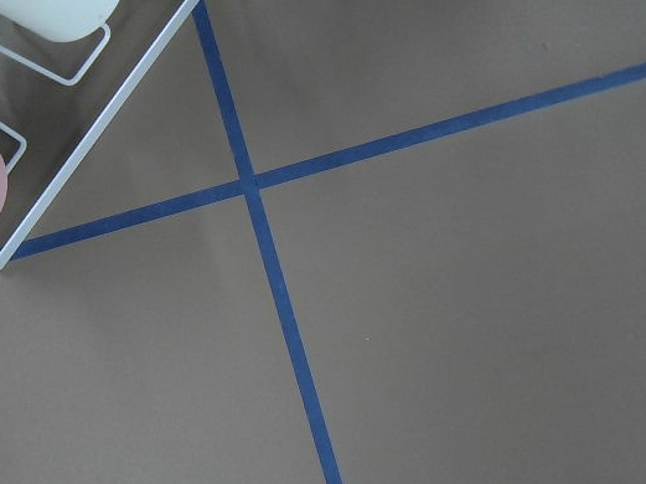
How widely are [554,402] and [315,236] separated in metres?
0.182

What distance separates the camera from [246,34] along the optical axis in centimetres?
36.7

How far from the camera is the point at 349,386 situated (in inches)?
14.22

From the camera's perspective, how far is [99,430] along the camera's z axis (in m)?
0.357

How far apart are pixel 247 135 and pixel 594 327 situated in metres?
0.249

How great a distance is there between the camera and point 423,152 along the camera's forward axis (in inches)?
14.45

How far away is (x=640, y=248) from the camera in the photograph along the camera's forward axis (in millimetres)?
368

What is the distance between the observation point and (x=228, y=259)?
0.362 metres

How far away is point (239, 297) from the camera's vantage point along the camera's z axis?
361 mm

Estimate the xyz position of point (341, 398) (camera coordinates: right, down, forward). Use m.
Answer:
(0.012, 0.099, 0.361)

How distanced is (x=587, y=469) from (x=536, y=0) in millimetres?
296

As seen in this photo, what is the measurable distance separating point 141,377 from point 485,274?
22.6 cm

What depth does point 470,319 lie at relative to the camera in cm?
36.4

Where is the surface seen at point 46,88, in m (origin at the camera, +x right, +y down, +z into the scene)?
(-0.175, -0.097, 0.361)

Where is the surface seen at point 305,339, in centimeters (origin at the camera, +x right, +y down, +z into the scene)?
(-1.1, 6.1, 36.2)

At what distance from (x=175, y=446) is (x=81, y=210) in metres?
0.160

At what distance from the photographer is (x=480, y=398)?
363 mm

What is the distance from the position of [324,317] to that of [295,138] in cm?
11.4
